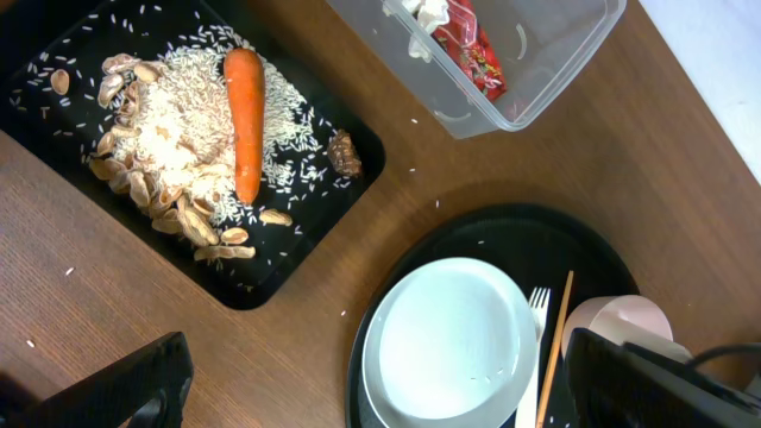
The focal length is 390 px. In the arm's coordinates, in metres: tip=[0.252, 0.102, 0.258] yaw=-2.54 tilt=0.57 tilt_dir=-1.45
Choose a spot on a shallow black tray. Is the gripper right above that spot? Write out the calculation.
Shallow black tray: at (308, 232)
Going straight down, the gripper lands at: (298, 263)
Gap right in the picture: about 0.009 m
Gap up in the picture: about 0.028 m
Picture right, in the arm's axes = (cos(yaw), sin(yaw)) = (cos(-2.54), sin(-2.54)) = (-0.824, -0.566)
Picture up, in the arm's axes = (-sin(yaw), cos(yaw)) = (0.566, -0.824)
Move = gap right * picture right + gap up * picture up = 0.009 * (-0.824, -0.566) + 0.028 * (0.566, -0.824) = (0.008, -0.028) m
Goal = tip + move = (0.252, 0.102) + (0.008, -0.028) = (0.260, 0.074) m
Distance to move = sqrt(0.008^2 + (-0.028)^2) = 0.029 m
Lined up (within 0.02 m)? 0.029 >= 0.02, so no
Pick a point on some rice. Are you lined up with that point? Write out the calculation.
Rice: at (167, 119)
Going straight down, the gripper lands at: (298, 263)
Gap right in the picture: about -0.108 m
Gap up in the picture: about 0.118 m
Picture right, in the arm's axes = (cos(yaw), sin(yaw)) = (cos(-2.54), sin(-2.54)) = (-0.824, -0.566)
Picture up, in the arm's axes = (-sin(yaw), cos(yaw)) = (0.566, -0.824)
Move = gap right * picture right + gap up * picture up = -0.108 * (-0.824, -0.566) + 0.118 * (0.566, -0.824) = (0.156, -0.036) m
Goal = tip + move = (0.252, 0.102) + (0.156, -0.036) = (0.408, 0.066) m
Distance to move = sqrt(0.156^2 + (-0.036)^2) = 0.160 m
Lined up (within 0.02 m)? 0.160 >= 0.02, so no
